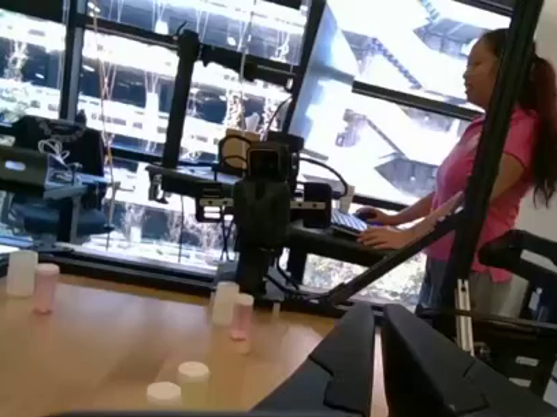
**Question:** Left or right of the claw is the round white cap @ (164, 391)? Reply in plain English.
**Answer:** With the gripper as reference, the round white cap @ (164, 391) sits to the left.

**Question:** How far does the hand need to go straight ahead to be even with the round white cap @ (164, 391)? Reply in plain English.
**Answer:** The remaining forward travel before the fingers are even with the round white cap @ (164, 391) is 0.201 metres.

